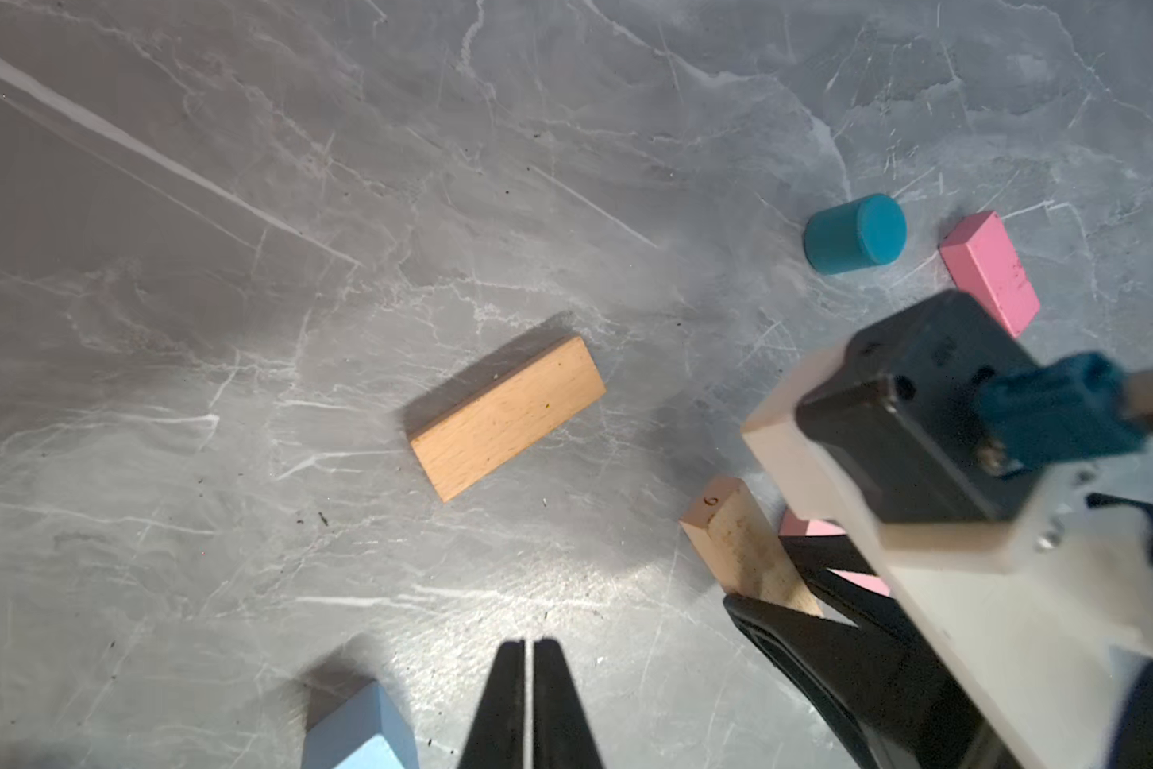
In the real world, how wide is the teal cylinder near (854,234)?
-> 28 mm.
